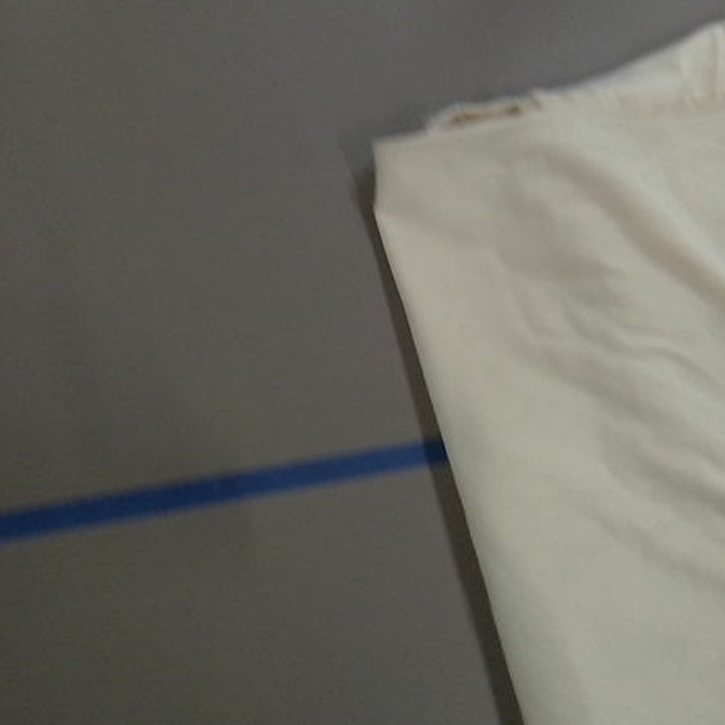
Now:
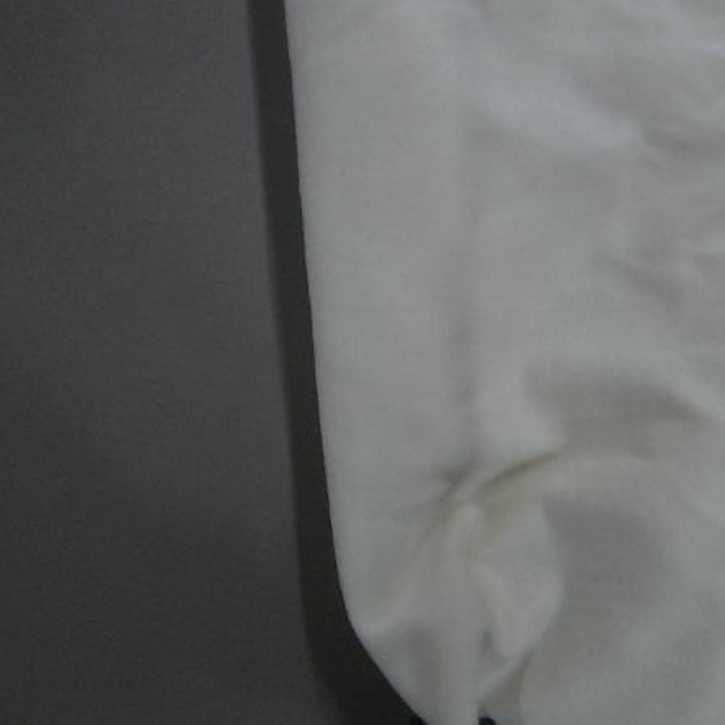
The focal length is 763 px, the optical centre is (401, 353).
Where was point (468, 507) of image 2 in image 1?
out of view
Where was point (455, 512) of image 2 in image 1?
out of view
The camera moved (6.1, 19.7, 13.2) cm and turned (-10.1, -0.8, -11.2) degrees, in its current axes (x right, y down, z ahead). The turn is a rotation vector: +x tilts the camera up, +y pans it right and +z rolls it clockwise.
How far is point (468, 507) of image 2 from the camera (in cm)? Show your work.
Match in image 1: out of view, so can't triangulate
Depth ≈ 14.7 cm
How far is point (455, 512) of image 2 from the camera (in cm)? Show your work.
Match in image 1: out of view, so can't triangulate
Depth ≈ 14.6 cm
